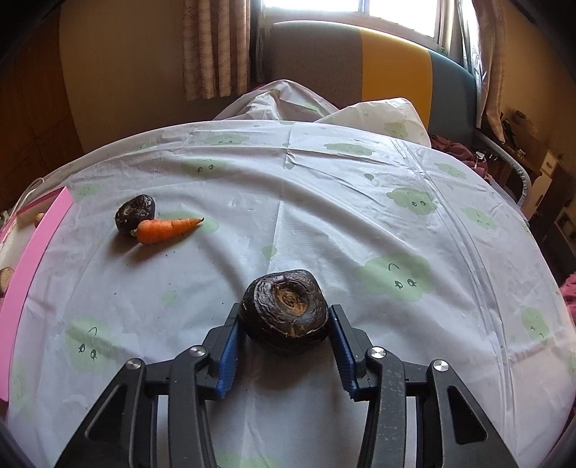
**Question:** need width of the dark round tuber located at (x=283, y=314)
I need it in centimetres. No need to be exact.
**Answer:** The dark round tuber located at (x=283, y=314): about 4 cm.

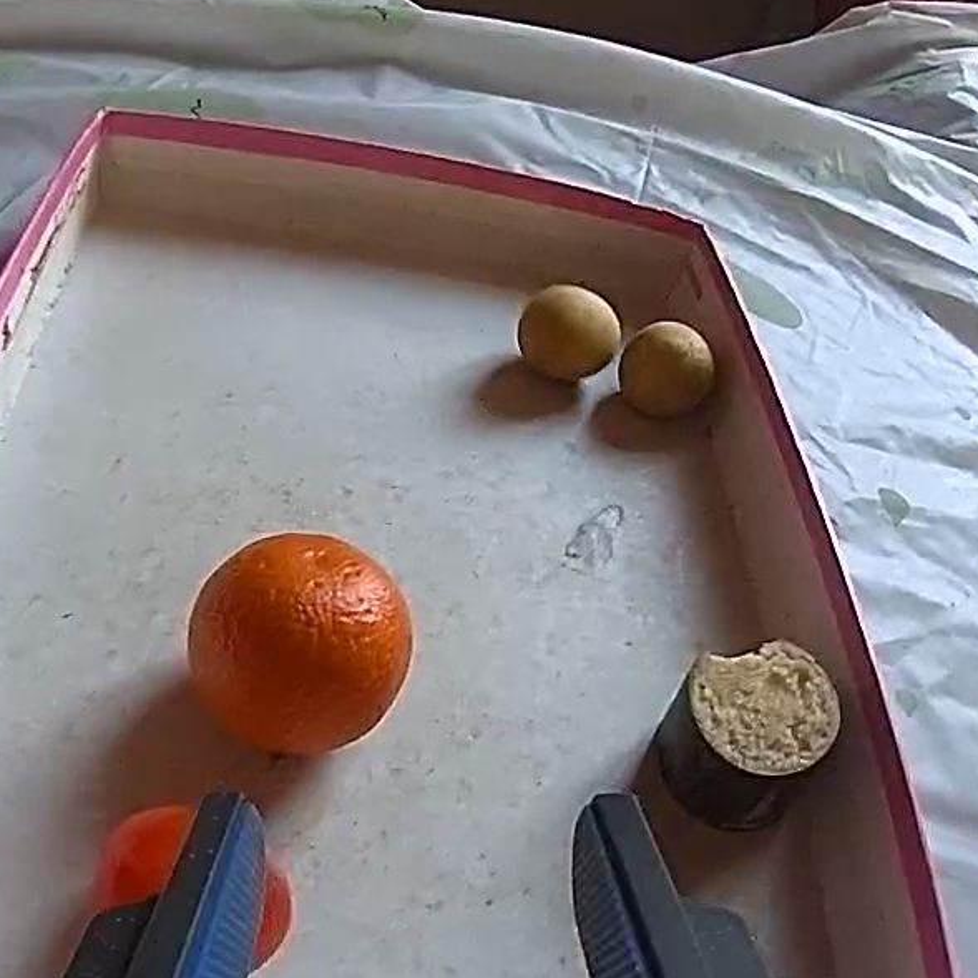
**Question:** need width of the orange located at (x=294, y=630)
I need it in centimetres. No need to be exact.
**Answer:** The orange located at (x=294, y=630): about 4 cm.

